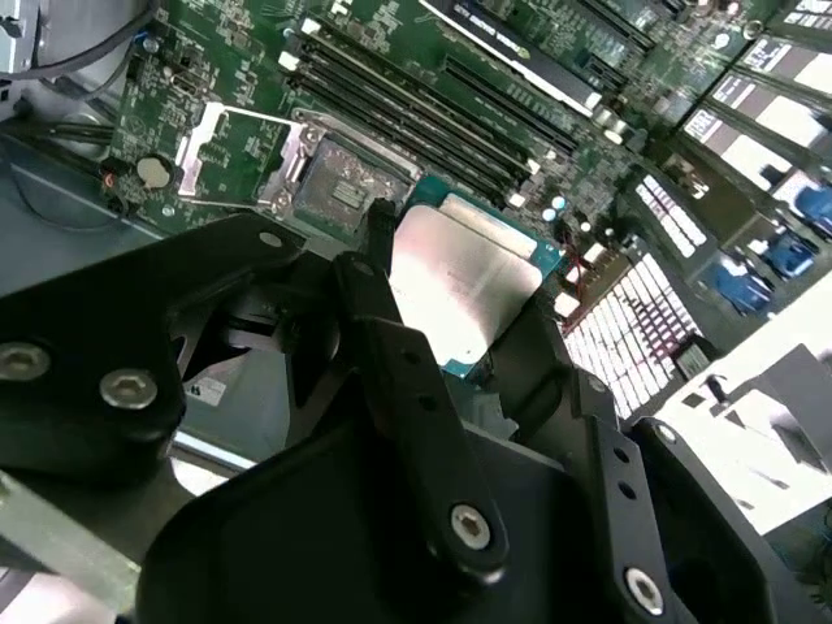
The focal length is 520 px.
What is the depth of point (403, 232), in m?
0.14
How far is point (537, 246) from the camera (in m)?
0.14
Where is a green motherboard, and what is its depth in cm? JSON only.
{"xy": [397, 98], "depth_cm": 29.0}
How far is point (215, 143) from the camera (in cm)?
31.5
